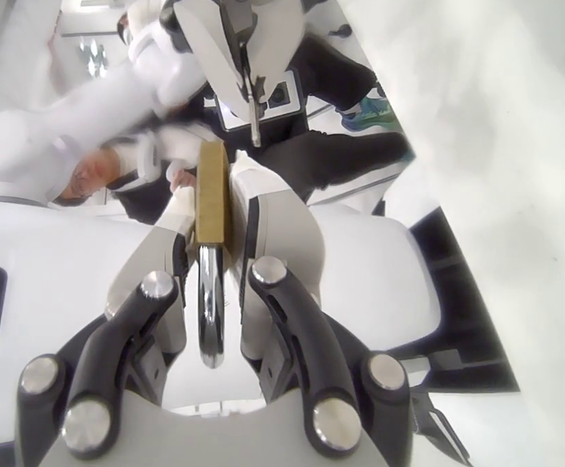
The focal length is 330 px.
Compare the padlock near x=210, y=195 with the spot at pixel x=437, y=45: which one is closer to the camera?
A) the spot at pixel x=437, y=45
B) the padlock near x=210, y=195
Answer: B
what is distance of the spot at pixel x=179, y=155 to the camera
A) 95.8 centimetres
B) 193.9 centimetres
C) 23.4 centimetres
D) 47.3 centimetres
Answer: A
Which of the spot at pixel x=181, y=213 and the spot at pixel x=198, y=10 is at the front, depth-wise?
A) the spot at pixel x=181, y=213
B) the spot at pixel x=198, y=10
Answer: A
what depth is the spot at pixel x=150, y=175 at
A) 90.1 centimetres
B) 278.0 centimetres
C) 131.1 centimetres
D) 190.9 centimetres
Answer: A
I want to know how far the spot at pixel x=364, y=72 is from the camera.
A) 108.7 centimetres
B) 238.1 centimetres
Answer: A
From where this photo was taken, how far away is the spot at pixel x=417, y=138?
A) 50.4 centimetres
B) 18.9 centimetres
C) 30.9 centimetres
Answer: C
